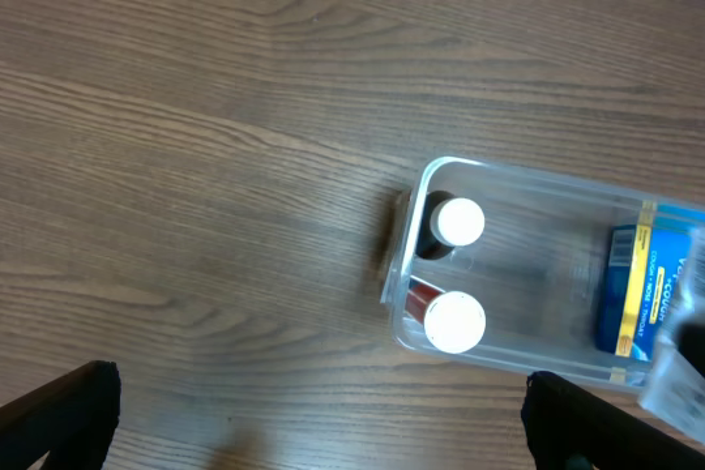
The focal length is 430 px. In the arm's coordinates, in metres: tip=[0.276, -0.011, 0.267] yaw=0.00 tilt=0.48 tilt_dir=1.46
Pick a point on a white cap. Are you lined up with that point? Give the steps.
White cap: at (453, 320)
Where the gripper would land: (299, 281)
Offset right in the image ≈ 0.083 m
Offset up in the image ≈ -0.008 m
Image right, in the arm's axes = (cos(yaw), sin(yaw)) = (cos(0.00), sin(0.00)) = (1.000, 0.000)
Image up, in the arm's axes = (-sin(yaw), cos(yaw)) = (0.000, 1.000)
Move = offset right × image right + offset up × image up = 0.083 × (1.000, 0.000) + (-0.008) × (0.000, 1.000) = (0.083, -0.008) m
Goal = tip + move = (0.276, -0.011) + (0.083, -0.008) = (0.359, -0.019) m
Length of the move = √(0.083² + (-0.008)²) = 0.083 m
Lined up (within 0.02 m)? 0.083 ≥ 0.02, so no
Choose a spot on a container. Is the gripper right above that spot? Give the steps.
Container: at (529, 269)
Where the gripper would land: (299, 281)
Offset right in the image ≈ 0.206 m
Offset up in the image ≈ 0.012 m
Image right, in the arm's axes = (cos(yaw), sin(yaw)) = (cos(0.00), sin(0.00)) = (1.000, 0.000)
Image up, in the arm's axes = (-sin(yaw), cos(yaw)) = (0.000, 1.000)
Move = offset right × image right + offset up × image up = 0.206 × (1.000, 0.000) + 0.012 × (0.000, 1.000) = (0.206, 0.012) m
Goal = tip + move = (0.276, -0.011) + (0.206, 0.012) = (0.482, 0.001) m
Length of the move = √(0.206² + 0.012²) = 0.206 m
Lined up (within 0.02 m)? 0.206 ≥ 0.02, so no
